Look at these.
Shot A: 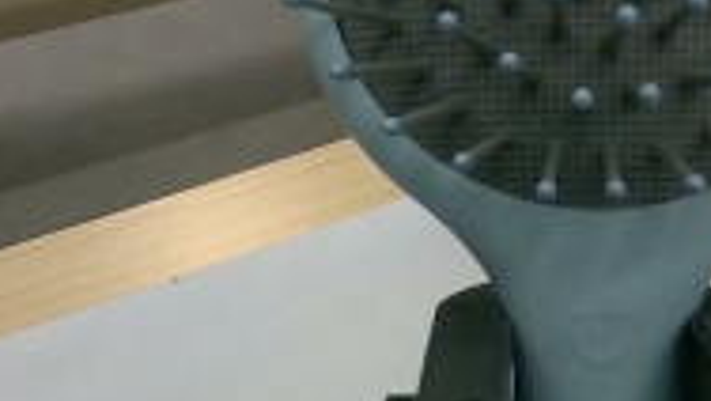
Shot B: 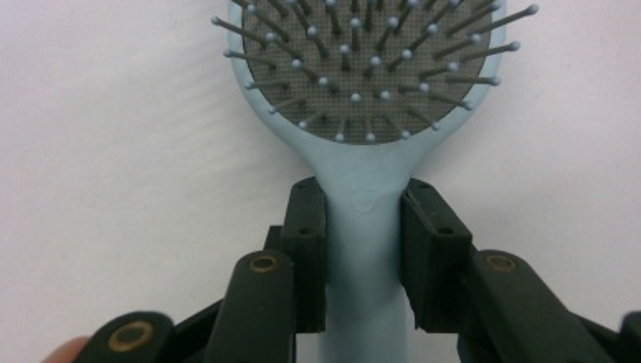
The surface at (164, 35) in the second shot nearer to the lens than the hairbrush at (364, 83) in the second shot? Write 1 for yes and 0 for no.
0
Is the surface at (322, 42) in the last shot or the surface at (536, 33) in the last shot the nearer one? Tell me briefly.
Looks like the surface at (322, 42) in the last shot.
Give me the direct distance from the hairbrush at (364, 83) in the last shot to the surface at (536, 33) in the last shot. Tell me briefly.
Straight line: 0.087 m.
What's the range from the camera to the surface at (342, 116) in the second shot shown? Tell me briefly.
About 0.084 m.
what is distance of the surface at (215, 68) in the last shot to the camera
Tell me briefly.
0.129 m.
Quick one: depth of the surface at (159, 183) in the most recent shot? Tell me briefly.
About 0.127 m from the camera.
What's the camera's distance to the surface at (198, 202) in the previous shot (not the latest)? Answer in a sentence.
I'd say 0.444 m.
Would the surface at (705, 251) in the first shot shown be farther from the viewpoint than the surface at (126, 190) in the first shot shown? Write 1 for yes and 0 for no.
0
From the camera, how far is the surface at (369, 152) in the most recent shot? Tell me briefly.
Somewhere near 0.086 m.
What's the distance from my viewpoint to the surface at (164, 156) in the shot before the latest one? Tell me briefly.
Roughly 1.828 m.
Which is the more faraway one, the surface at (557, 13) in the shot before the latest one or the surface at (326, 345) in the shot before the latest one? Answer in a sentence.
I think the surface at (326, 345) in the shot before the latest one.
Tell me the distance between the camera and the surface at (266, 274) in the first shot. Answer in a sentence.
It's about 0.352 m away.
